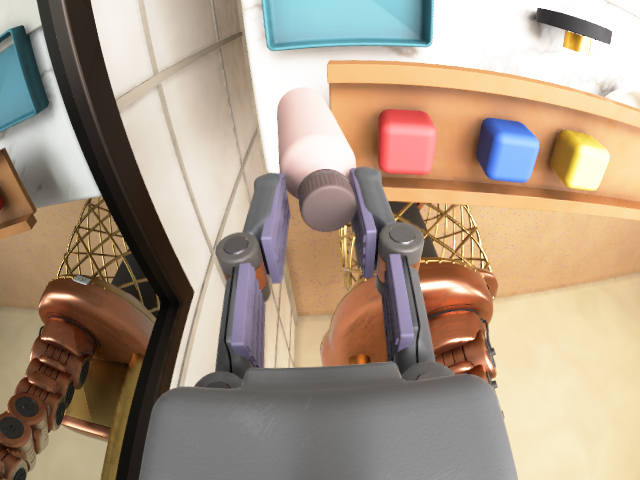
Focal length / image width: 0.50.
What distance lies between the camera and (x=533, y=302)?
211.4 cm

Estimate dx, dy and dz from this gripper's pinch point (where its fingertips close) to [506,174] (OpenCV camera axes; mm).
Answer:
(177, -50, 130)

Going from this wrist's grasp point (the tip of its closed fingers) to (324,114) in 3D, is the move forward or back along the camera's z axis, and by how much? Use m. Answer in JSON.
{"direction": "forward", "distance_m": 0.025}

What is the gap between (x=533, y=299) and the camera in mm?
2135

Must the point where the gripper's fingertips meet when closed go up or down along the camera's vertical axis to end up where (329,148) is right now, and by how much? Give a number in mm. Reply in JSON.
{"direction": "up", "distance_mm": 27}

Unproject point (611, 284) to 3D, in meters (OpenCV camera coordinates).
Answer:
(2.719, 0.415, 2.106)

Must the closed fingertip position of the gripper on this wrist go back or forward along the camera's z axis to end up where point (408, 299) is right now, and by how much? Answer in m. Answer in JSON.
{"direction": "back", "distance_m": 0.052}

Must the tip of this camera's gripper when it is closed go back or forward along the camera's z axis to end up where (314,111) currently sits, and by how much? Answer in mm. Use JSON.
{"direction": "forward", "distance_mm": 25}

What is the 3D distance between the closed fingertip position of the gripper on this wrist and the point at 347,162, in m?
0.03

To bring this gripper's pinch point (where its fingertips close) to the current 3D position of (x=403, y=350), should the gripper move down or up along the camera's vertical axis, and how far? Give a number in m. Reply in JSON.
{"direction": "down", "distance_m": 0.041}

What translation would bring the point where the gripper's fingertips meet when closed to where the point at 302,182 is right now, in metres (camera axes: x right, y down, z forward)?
(-0.007, -0.011, -0.010)

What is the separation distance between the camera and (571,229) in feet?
5.71

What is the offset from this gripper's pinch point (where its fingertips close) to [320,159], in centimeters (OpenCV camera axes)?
(0.1, -2.1, -0.6)

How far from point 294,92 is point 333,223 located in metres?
0.12

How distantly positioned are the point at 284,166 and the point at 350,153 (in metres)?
0.03

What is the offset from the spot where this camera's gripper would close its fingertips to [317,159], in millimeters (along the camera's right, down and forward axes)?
(-1, -21, -6)

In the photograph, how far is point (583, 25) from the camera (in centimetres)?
20.4

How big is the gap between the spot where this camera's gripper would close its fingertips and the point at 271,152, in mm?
308

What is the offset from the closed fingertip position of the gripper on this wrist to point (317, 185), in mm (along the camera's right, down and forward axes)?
(-1, -8, -20)

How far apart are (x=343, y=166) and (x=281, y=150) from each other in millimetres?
32
